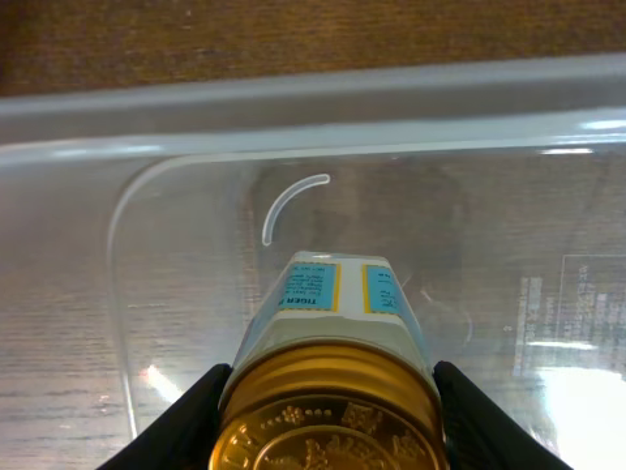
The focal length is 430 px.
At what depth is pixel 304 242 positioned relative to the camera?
0.141 m

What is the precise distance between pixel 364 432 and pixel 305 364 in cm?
1.5

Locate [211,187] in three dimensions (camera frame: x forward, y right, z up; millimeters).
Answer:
(143, -33, 16)

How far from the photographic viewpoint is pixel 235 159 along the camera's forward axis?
139 millimetres

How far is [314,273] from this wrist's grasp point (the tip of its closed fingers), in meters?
0.027

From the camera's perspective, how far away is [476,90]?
123 mm

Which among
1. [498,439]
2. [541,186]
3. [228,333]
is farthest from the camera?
[228,333]

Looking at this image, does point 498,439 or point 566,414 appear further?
point 566,414

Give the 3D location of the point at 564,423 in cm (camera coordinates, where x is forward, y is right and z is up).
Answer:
(14.1, 8.7, -6.5)

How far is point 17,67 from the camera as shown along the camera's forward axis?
0.145 metres

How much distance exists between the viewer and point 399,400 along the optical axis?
7.0 centimetres

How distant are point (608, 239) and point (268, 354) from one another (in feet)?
0.367

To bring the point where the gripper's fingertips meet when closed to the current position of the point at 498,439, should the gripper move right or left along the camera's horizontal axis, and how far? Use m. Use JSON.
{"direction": "right", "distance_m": 0.022}

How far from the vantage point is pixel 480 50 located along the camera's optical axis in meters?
0.120

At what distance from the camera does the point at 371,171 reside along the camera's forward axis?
0.435 ft

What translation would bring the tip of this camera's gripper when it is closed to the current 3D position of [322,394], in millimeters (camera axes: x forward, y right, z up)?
(-26, -3, 8)

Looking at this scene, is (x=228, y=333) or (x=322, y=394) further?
(x=228, y=333)

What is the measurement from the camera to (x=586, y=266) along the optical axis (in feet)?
0.419

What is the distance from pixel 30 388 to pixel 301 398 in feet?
0.509

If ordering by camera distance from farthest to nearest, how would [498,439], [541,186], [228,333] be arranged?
[228,333], [541,186], [498,439]

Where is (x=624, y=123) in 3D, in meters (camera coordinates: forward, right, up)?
(0.117, 0.091, 0.033)

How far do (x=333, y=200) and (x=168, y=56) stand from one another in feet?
0.226

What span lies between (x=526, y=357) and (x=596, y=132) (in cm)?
7.4

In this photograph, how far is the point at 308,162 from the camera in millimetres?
135

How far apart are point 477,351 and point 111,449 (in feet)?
0.488

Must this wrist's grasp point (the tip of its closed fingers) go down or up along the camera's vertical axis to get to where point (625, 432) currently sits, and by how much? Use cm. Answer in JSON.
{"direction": "down", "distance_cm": 3.4}

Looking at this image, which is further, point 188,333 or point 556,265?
point 188,333
